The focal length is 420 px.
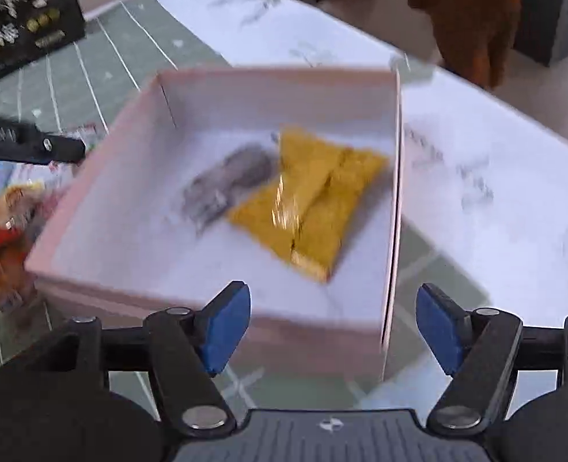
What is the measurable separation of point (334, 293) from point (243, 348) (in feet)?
0.229

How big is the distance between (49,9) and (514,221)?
26.29 inches

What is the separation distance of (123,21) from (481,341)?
2.206ft

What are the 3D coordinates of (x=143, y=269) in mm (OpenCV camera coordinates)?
(-97, 27, 286)

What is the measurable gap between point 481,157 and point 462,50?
0.617m

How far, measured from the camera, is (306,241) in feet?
0.865

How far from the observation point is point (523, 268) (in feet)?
0.795

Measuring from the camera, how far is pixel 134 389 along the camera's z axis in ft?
0.771

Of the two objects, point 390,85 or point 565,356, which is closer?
point 565,356

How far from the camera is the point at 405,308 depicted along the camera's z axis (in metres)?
0.244

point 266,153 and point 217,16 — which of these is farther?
point 217,16

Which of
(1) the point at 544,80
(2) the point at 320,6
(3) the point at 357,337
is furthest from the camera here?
(1) the point at 544,80

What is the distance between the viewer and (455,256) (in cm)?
25.9

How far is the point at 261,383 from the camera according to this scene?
22.9 cm

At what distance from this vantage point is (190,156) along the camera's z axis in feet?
1.152

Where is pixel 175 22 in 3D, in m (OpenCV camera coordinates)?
(-0.158, -0.286, 0.539)

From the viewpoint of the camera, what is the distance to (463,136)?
31.3 cm

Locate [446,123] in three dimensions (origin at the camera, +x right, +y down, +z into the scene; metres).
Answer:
(0.132, -0.087, 0.325)

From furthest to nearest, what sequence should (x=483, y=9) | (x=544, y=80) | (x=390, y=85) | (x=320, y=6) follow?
(x=544, y=80), (x=320, y=6), (x=483, y=9), (x=390, y=85)

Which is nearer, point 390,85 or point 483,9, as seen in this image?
point 390,85

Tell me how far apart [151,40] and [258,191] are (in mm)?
348

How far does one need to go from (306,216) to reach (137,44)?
40.5 cm

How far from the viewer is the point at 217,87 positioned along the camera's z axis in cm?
32.4
